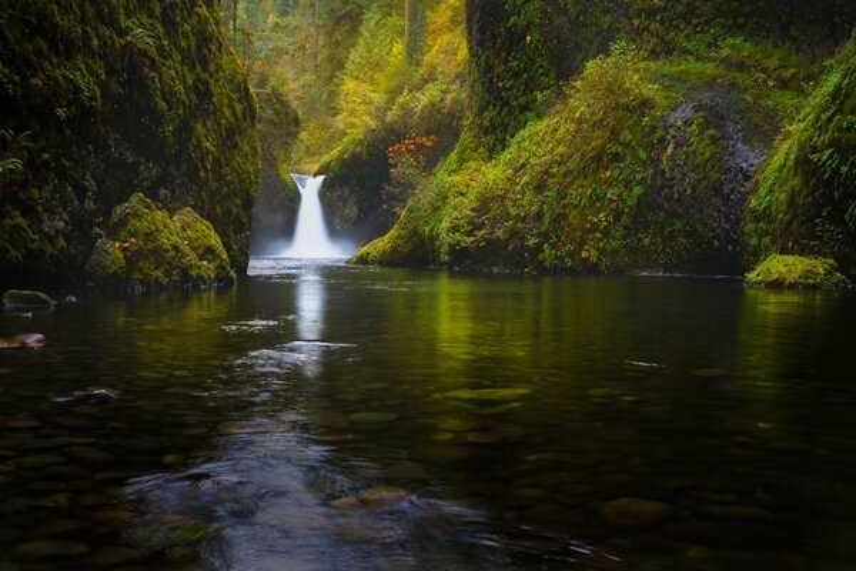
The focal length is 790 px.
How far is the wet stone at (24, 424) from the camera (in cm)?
354.7
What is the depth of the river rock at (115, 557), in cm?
213.3
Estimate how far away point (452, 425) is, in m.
3.66
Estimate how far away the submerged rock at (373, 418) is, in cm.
384.8
